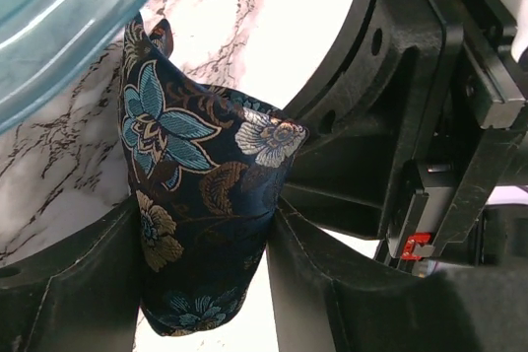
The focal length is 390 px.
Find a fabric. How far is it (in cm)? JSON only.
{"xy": [211, 150], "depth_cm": 9.9}
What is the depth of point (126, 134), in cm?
11.1
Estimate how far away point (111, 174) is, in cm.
16.5
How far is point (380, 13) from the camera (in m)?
0.11
